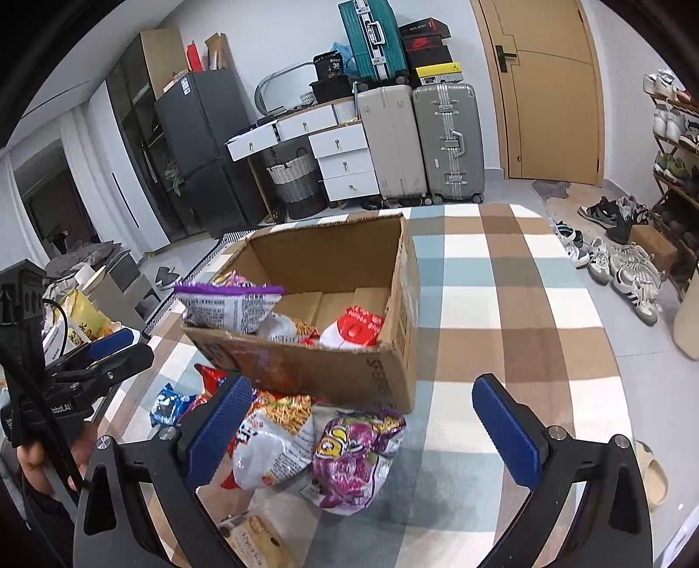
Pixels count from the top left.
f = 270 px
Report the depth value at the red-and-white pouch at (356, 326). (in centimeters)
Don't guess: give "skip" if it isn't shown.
Approximately 21.8 cm.
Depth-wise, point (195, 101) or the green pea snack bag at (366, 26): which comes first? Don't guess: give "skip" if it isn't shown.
skip
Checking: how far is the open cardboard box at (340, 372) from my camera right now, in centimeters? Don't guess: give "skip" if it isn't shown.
Approximately 17.1 cm.
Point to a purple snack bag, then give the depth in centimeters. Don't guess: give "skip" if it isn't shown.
(231, 302), 18.3 cm
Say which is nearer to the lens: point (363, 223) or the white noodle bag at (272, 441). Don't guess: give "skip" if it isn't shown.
The white noodle bag at (272, 441).
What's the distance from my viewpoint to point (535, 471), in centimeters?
Approximately 5.3 cm.
